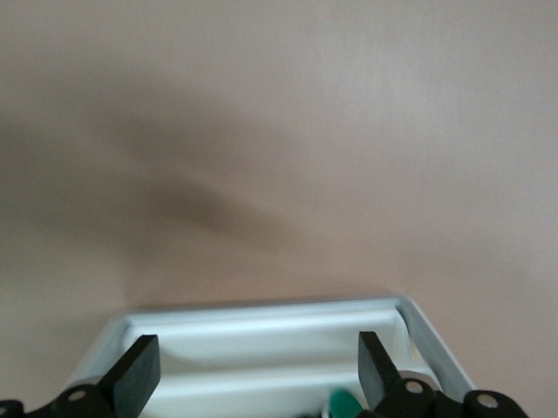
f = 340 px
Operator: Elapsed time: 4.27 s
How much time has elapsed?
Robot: The elapsed time is 4.27 s.
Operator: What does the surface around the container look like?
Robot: It is a plain, smooth, beige-brown surface with soft shadows.
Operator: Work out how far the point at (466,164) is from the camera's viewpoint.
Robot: Roughly 0.288 metres.
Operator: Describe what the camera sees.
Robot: Two black gripper fingers reach in from the bottom of the view, over a white tray-like container with a raised rim. A rounded green item is partly visible at the bottom edge, near the right finger. The rest of the view is a plain beige-brown surface with soft, blurry shadows on it.
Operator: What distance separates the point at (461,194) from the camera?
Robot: Close to 0.298 metres.
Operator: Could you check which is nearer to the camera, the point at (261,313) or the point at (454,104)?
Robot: It's the point at (454,104).
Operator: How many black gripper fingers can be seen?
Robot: There are two black gripper fingers.
